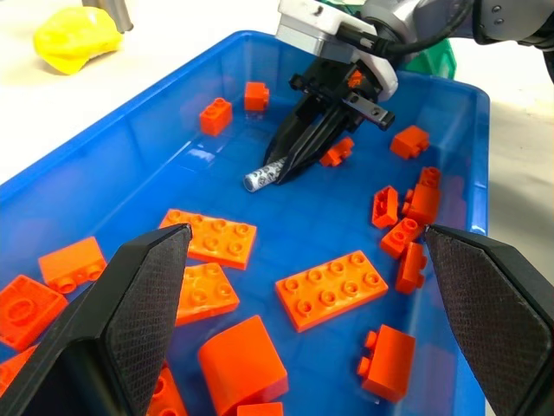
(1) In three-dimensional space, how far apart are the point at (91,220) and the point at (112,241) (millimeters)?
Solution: 19 millimeters
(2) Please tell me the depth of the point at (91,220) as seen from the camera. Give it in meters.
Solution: 0.218 meters
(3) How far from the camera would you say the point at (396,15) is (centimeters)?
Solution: 23.6 centimeters
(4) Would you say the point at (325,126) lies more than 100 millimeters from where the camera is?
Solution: yes
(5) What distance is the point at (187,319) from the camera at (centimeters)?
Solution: 18.0 centimeters
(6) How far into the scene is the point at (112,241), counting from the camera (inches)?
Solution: 8.6 inches
